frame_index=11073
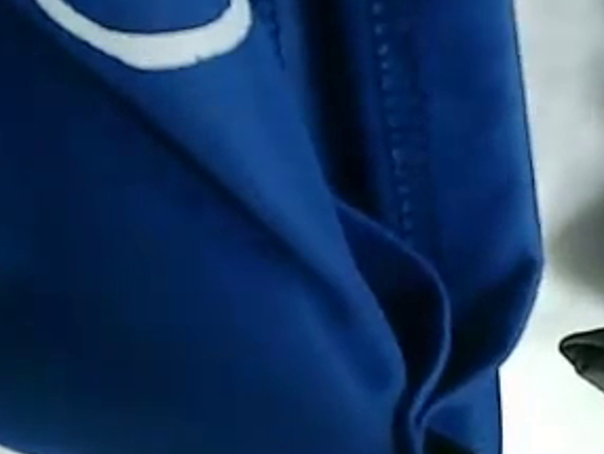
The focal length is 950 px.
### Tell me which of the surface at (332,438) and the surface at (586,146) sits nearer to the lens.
the surface at (332,438)

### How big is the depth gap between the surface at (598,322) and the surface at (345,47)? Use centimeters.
approx. 4.1cm

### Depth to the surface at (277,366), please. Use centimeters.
approx. 11.8cm

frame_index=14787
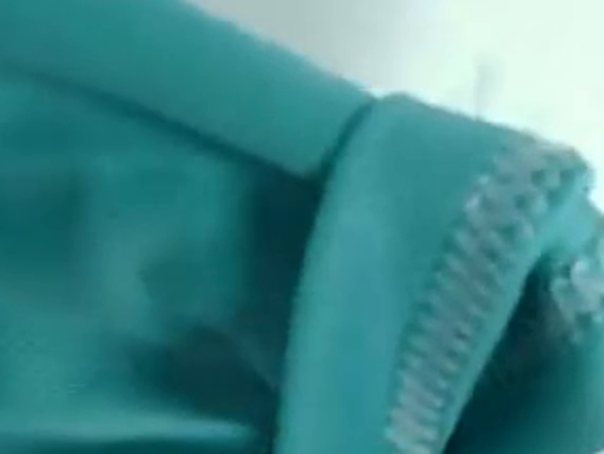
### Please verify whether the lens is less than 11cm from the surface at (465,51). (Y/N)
N

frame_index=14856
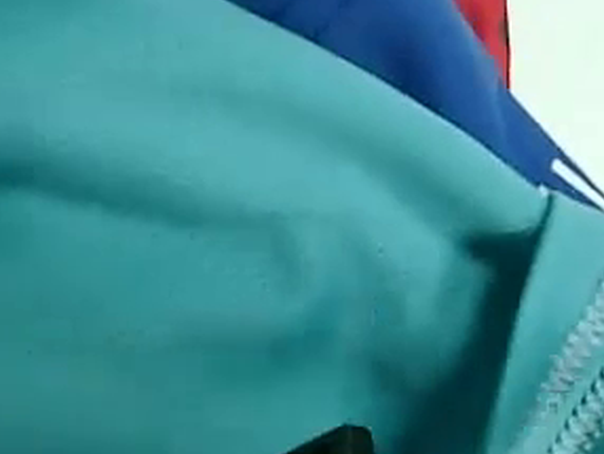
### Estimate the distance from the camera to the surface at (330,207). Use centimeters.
approx. 16.5cm

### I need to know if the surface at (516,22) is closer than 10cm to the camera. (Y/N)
N

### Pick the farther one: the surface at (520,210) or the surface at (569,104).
the surface at (569,104)

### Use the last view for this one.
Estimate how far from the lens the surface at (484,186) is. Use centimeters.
approx. 16.7cm

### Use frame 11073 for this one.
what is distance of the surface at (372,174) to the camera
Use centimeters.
approx. 14.8cm

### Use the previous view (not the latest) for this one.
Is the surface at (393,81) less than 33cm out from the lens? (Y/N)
Y

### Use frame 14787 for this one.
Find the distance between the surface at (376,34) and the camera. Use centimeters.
approx. 15.9cm

